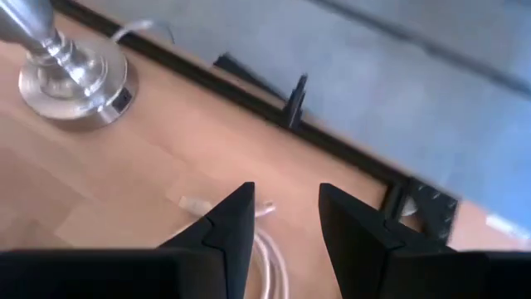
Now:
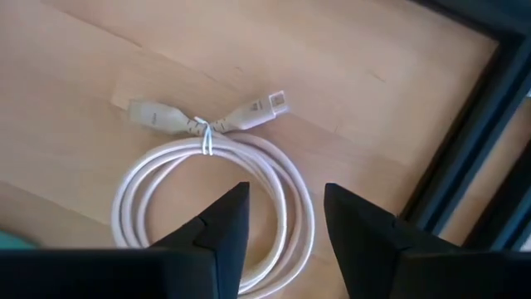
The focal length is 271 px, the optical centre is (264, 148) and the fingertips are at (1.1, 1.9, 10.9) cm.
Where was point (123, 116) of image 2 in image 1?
[172, 206]
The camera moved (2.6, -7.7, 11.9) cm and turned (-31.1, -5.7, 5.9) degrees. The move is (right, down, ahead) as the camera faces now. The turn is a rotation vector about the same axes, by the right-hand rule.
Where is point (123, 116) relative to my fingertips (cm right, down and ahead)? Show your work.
Same point in image 1: (172, 206)
Lens distortion: small
Without the rotation = (172, 206) rotated by (31.1, 5.7, -5.9) degrees = (198, 63)
Shift in x = 198 − 123 = 75 px
Pixels from centre = 198 − 264 = -66 px
Depth = (focal length × move right − pixels from centre × move ahead) ÷ shift = (271 × 2.6 − (-66) × 11.9) ÷ 75 = (704.6 − (-785.4)) ÷ 75 = 1490 ÷ 75 = 19.9 cm
Right of the camera ≈ -10.5 cm
Down from the camera ≈ -2.3 cm
Offset = (right, down, depth) − fingertips = (-10.5, -2.3, 19.9) − (1.1, 1.9, 10.9) = (-11.6, -4.2, 9.0) cm
Between the fingers? no
